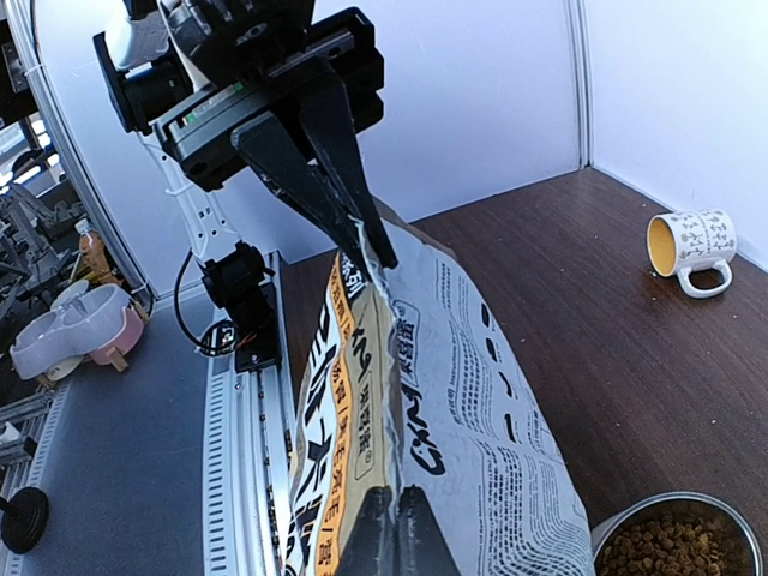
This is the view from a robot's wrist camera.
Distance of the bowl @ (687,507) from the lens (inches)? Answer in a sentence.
The depth of the bowl @ (687,507) is 8.7 inches.
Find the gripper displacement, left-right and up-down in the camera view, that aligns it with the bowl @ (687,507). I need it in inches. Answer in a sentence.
For the TCP to aim directly at the bowl @ (687,507), the required in-plane correction is 8.9 inches to the right and 6.2 inches down.
